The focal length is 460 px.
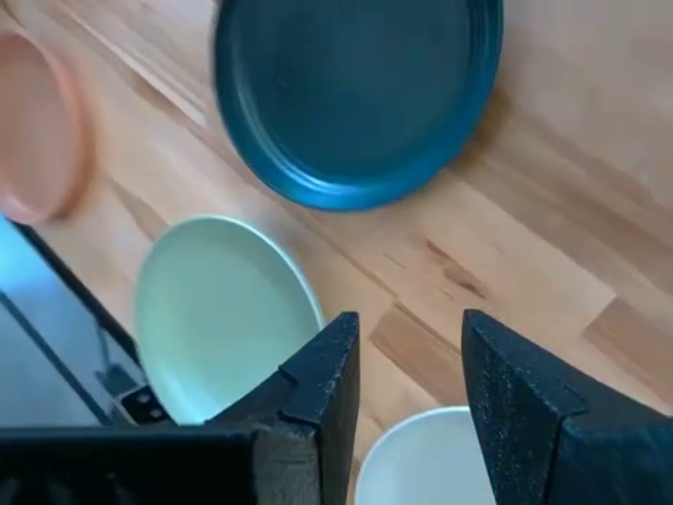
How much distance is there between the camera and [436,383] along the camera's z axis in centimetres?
31.1

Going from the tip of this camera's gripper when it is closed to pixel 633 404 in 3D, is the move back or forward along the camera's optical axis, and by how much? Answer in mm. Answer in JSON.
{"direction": "back", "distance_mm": 48}

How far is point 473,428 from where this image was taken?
0.29m

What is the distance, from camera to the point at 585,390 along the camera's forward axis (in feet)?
0.21

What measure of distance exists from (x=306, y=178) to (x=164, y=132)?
0.535ft

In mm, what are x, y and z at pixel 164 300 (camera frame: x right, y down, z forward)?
(-149, 42, 409)

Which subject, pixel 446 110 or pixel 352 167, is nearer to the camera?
pixel 446 110

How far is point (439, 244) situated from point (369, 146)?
0.08 meters

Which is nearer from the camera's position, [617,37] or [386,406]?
[617,37]

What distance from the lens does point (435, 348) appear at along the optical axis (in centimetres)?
30.8

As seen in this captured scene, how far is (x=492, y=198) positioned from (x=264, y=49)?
189 mm

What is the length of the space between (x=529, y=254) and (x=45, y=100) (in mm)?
484

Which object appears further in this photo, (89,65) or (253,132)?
(89,65)

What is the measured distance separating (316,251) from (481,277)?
12.4 centimetres

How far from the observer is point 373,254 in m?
0.32

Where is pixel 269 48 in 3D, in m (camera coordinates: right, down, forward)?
(-0.046, -0.143, 0.322)

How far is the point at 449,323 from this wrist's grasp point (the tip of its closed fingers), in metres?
0.20

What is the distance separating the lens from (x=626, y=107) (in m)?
0.23

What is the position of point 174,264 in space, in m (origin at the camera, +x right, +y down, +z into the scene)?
(-0.136, 0.010, 0.394)

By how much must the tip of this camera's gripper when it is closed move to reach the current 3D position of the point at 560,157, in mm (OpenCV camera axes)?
(109, -73, 142)

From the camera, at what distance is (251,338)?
0.38m

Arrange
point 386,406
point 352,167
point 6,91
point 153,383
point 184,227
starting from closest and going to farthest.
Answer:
1. point 352,167
2. point 386,406
3. point 184,227
4. point 153,383
5. point 6,91

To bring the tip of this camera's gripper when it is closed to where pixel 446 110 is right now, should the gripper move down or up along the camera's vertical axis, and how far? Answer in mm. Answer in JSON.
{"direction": "up", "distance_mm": 103}

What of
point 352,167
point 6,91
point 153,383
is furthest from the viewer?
point 6,91

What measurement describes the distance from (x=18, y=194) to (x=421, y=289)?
18.64 inches

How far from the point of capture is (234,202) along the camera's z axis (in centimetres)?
37.5

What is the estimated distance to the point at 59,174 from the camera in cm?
48.4
